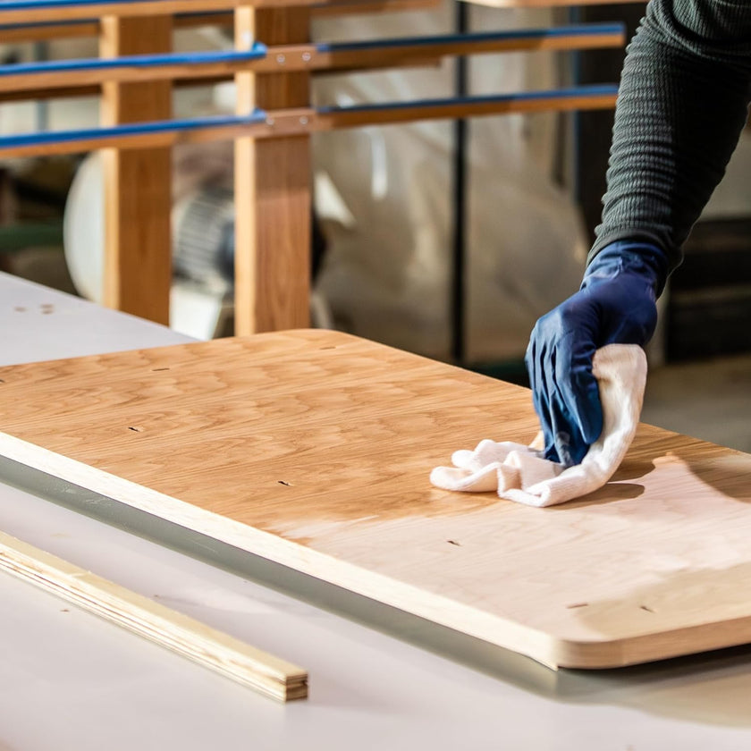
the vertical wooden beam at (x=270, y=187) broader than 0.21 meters no
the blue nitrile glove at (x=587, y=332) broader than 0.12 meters no
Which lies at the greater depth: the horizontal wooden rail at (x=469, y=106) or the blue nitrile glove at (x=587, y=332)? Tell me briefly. The farther one is the horizontal wooden rail.
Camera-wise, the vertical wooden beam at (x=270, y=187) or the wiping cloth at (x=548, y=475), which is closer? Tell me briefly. The closer one is the wiping cloth.
